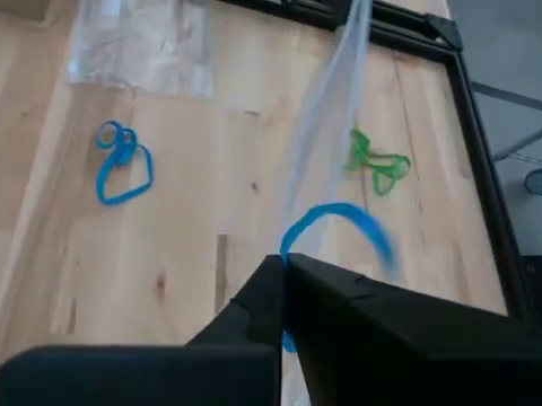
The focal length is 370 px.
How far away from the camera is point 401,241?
43.8cm

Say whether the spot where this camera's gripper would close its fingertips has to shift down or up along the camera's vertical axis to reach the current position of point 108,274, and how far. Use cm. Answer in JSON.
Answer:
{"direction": "down", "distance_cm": 4.4}

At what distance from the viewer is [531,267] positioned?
70.8cm

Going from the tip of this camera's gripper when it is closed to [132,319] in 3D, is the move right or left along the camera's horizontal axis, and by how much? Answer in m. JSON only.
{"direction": "left", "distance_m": 0.122}

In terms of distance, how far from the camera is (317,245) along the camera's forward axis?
0.397 m

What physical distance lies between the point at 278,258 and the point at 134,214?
0.272 m

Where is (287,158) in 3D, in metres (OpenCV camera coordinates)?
(0.018, -0.051, 0.426)

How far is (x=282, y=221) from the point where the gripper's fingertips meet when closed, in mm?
284

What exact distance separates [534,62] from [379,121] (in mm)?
2300

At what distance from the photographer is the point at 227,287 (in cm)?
34.5

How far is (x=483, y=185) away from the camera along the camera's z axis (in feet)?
1.687

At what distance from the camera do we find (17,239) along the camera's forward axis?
0.970 ft

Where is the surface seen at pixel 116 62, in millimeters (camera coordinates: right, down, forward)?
(-171, -156, 394)

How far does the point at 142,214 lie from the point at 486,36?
2.425 metres

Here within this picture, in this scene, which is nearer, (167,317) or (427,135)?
(167,317)

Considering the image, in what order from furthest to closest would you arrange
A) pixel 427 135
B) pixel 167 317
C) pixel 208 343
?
pixel 427 135
pixel 167 317
pixel 208 343

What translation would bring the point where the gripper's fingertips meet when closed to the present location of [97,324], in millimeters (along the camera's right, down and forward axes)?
(-148, 82, 184)

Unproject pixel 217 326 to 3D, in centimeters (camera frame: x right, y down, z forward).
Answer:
(-1.0, 2.2, 6.4)

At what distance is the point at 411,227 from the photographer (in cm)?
45.2

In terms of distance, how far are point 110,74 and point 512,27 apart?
104.12 inches

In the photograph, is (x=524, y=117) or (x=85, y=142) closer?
(x=85, y=142)

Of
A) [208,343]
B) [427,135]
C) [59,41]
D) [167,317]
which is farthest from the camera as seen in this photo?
[427,135]

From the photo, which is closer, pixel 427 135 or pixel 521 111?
pixel 427 135

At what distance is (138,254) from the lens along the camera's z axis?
327mm

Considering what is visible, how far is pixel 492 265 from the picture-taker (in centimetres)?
47.5

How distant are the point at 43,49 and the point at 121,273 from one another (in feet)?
0.836

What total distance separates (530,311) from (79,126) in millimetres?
541
